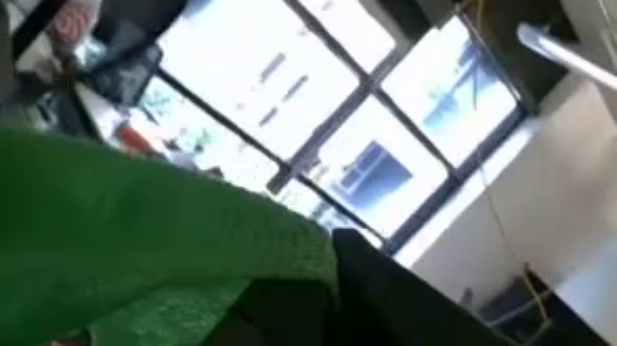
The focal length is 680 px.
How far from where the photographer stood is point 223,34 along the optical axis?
4.14m

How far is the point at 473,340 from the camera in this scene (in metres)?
0.07

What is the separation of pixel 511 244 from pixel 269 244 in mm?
5076

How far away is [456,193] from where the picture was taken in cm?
496.9

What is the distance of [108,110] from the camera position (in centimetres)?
257.0

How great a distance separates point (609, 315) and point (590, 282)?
9.71 inches

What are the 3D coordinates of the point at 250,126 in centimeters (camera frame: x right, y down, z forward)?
(-39.0, -31.1, 450.5)

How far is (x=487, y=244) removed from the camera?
4879mm

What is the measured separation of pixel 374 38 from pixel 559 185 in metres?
1.69

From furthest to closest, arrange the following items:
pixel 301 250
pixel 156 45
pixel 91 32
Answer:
pixel 156 45 > pixel 91 32 > pixel 301 250

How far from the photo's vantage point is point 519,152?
470.9 centimetres

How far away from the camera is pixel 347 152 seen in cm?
478.5

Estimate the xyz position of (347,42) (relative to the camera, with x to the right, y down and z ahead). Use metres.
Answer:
(0.249, -0.854, 4.419)

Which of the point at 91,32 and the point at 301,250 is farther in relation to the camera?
the point at 91,32

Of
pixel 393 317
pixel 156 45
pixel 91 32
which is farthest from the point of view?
pixel 156 45

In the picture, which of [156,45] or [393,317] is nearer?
[393,317]

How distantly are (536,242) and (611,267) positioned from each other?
50.9cm

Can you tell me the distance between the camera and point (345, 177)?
4.86 metres

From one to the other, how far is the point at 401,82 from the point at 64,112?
2629mm

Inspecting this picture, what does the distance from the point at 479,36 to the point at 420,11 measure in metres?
0.48

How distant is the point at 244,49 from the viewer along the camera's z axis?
4.24m

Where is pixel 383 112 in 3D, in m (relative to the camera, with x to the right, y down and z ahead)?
(0.511, -0.427, 4.737)
